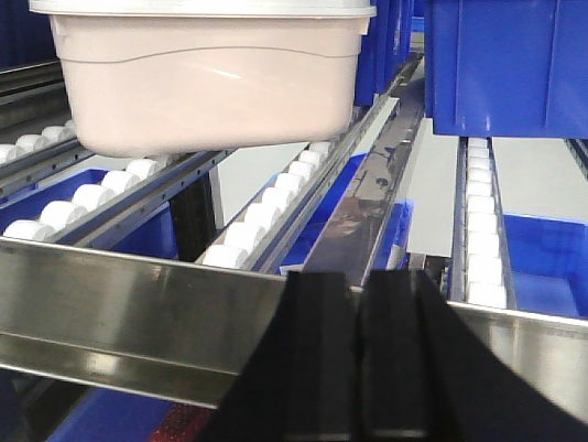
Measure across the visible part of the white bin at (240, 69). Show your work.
Real size ≈ 26.6 cm
Edge pixels: (64, 71), (354, 68)
Size in pixels = √((354 - 64)² + (71 - 68)²) = 290 px
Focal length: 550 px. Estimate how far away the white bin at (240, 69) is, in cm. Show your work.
Depth = focal length × real size / size in pixels = 550 × 26.6 / 290 = 50.4 cm
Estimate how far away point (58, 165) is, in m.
0.581
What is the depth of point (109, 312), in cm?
31.8
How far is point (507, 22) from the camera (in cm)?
59.3
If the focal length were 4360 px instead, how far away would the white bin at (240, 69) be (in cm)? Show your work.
Depth = focal length × real size / size in pixels = 4360 × 26.6 / 290 = 399.9 cm
